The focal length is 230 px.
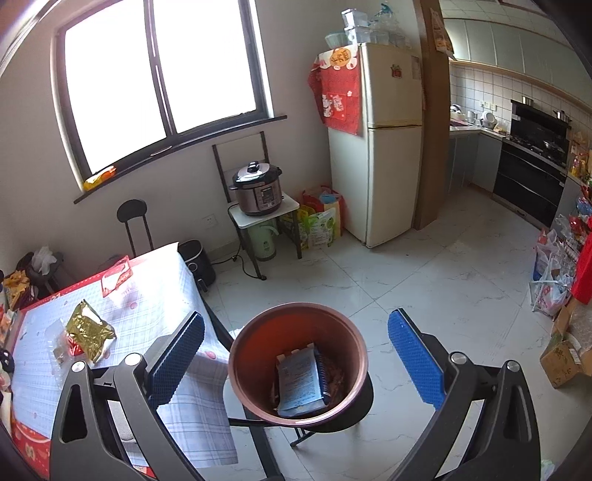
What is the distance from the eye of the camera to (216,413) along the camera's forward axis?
1.007 ft

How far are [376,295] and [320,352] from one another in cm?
88.7

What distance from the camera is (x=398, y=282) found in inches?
52.83

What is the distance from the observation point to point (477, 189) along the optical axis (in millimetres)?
2152

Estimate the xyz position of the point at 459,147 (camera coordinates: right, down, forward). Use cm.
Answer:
(169.4, -101.3, 172.9)

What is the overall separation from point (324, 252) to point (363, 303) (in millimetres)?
526

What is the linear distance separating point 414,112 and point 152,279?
1.59 metres

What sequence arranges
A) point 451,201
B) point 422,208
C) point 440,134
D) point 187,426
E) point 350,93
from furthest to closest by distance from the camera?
point 451,201, point 422,208, point 440,134, point 350,93, point 187,426

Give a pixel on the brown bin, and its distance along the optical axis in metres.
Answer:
(237, 370), 0.379 metres

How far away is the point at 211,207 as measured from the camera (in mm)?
1537

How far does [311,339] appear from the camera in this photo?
1.661ft

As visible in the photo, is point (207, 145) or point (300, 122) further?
point (300, 122)

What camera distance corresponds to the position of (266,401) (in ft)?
1.37

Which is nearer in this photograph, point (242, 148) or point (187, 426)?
point (187, 426)

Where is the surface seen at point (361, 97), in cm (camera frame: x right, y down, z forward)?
(36.9, -82.4, 102.5)

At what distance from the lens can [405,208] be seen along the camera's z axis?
154.7 centimetres

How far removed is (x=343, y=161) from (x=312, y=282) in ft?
2.77

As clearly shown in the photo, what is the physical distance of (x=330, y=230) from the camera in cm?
166.5
